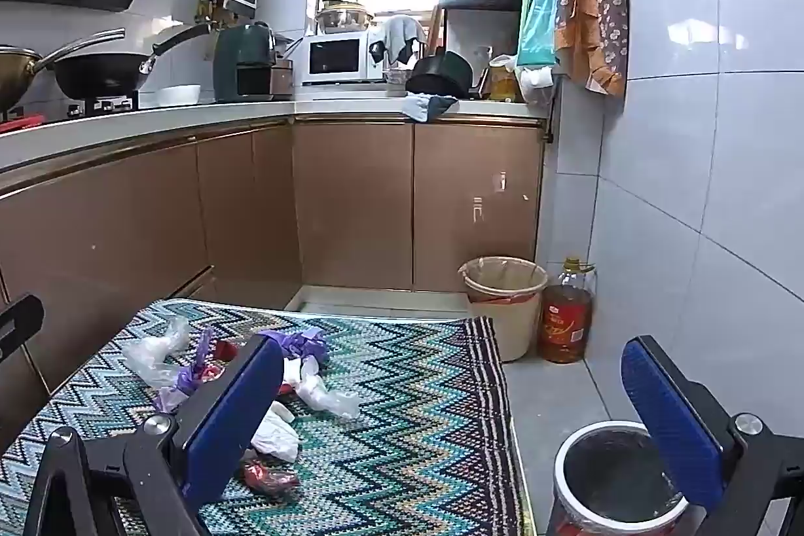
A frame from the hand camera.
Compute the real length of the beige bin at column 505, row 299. 35.2 centimetres
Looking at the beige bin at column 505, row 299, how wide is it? 21.0 centimetres
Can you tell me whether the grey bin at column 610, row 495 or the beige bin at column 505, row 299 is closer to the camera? The grey bin
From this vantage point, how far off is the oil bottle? 120.8 centimetres
